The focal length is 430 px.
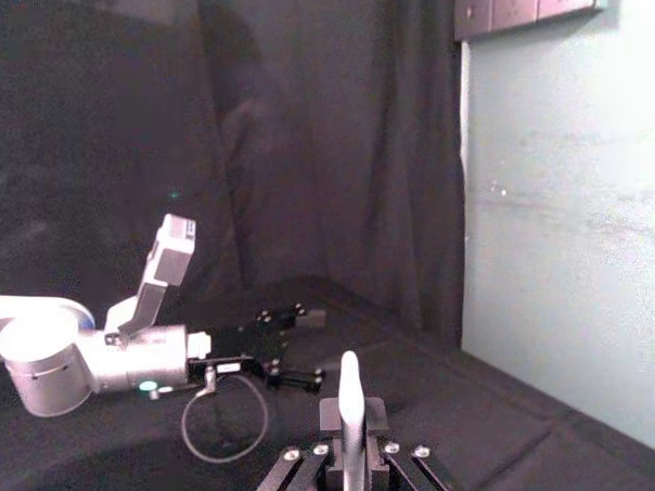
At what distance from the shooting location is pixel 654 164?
0.640 m

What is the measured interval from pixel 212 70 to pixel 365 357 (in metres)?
0.563

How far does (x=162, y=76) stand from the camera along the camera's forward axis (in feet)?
2.405

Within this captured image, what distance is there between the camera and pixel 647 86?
630 mm

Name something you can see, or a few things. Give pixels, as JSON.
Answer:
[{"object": "spoon", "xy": [348, 380]}]

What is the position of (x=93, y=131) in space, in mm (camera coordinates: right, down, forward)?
(-397, -194, 718)

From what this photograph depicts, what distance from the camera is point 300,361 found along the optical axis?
2.046 feet

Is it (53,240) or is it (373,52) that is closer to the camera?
(53,240)

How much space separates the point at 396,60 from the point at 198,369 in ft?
2.352

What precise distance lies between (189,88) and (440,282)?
656mm

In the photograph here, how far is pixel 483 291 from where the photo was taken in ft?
3.138

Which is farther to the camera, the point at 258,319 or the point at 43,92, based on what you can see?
the point at 43,92

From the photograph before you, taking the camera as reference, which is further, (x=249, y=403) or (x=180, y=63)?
(x=180, y=63)

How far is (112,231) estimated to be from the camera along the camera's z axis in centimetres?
77.6

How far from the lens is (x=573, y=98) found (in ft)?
2.352

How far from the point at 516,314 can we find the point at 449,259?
0.179 m

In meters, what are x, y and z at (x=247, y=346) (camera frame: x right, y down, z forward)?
(-0.081, 0.102, 0.431)

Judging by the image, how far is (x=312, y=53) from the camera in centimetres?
82.4
